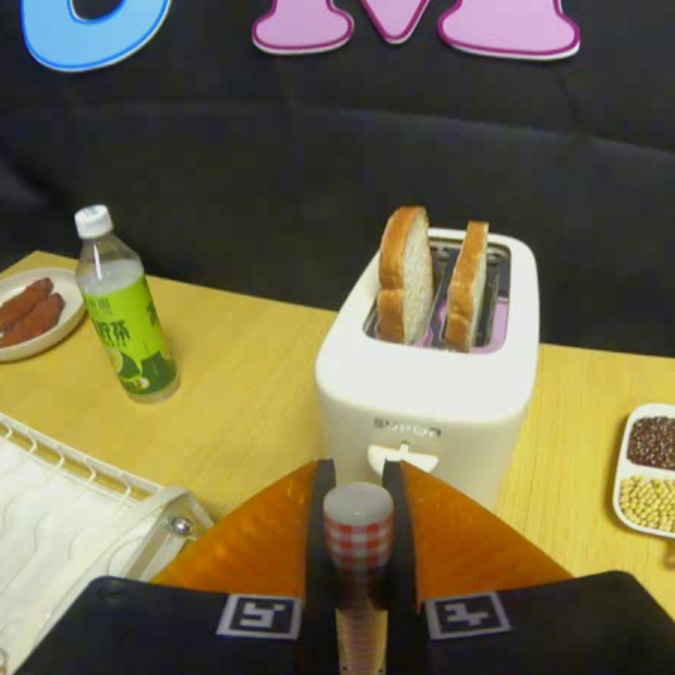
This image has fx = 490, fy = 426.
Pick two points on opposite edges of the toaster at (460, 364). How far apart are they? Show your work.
True span ≈ 12.0 cm
Opposite edges: (326, 339), (534, 378)
Apparent span = √((534 - 326)² + (378 - 339)²) = 212 px
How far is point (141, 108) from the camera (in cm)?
56.8
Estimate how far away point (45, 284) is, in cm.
60.2
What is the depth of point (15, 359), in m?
0.475
